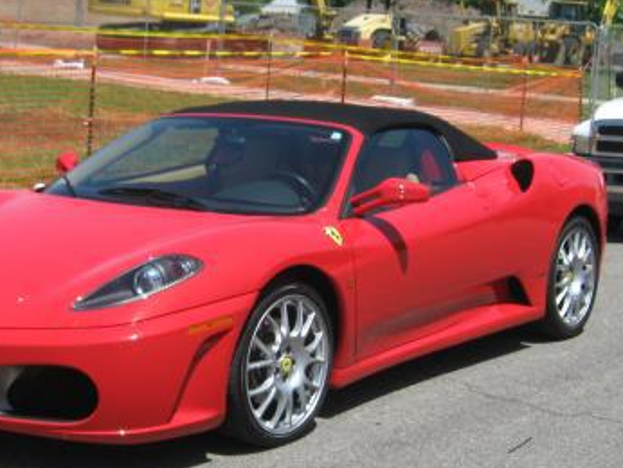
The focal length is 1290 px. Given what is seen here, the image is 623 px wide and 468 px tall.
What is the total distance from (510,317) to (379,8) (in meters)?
63.0

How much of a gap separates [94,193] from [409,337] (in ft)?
5.30

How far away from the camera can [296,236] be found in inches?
210

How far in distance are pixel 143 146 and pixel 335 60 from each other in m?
24.0

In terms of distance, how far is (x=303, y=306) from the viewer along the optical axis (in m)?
5.33

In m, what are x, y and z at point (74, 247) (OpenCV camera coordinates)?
(-0.94, 0.05, 5.09)

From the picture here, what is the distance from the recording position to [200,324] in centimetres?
478

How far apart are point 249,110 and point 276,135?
38 centimetres

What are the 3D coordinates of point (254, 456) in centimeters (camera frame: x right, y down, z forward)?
(-23, 89, 519)

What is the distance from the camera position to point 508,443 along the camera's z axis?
559 cm

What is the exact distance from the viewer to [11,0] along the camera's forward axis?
5920 cm

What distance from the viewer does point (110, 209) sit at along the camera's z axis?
5587 millimetres

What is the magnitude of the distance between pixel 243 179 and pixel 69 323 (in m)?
1.51

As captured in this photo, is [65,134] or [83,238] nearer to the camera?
[83,238]

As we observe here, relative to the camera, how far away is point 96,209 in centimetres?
561

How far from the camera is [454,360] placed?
6975 mm

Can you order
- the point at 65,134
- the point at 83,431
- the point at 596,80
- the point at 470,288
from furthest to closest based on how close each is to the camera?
the point at 596,80, the point at 65,134, the point at 470,288, the point at 83,431

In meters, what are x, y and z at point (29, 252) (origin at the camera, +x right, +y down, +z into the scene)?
(-1.12, 0.08, 5.08)

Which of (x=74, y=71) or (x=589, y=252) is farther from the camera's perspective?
(x=74, y=71)

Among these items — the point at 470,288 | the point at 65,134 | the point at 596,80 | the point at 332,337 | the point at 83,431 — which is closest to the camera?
the point at 83,431

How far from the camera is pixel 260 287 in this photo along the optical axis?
5.04 m

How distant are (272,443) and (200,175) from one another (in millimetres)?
1426
